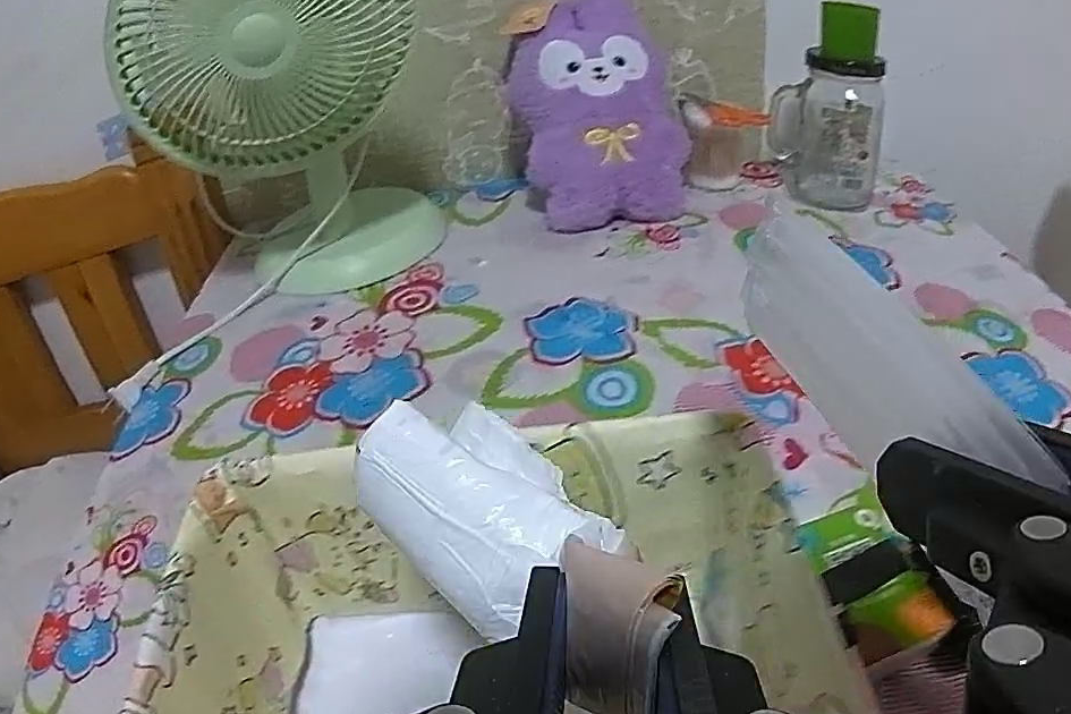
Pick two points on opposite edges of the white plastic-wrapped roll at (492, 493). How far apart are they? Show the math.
True span ~ 3.5 cm
Edges: (418, 571), (534, 450)
Apparent span = sqrt((534 - 418)**2 + (571 - 450)**2) = 168 px
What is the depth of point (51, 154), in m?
0.521
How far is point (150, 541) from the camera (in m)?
0.318
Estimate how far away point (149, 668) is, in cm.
15.9
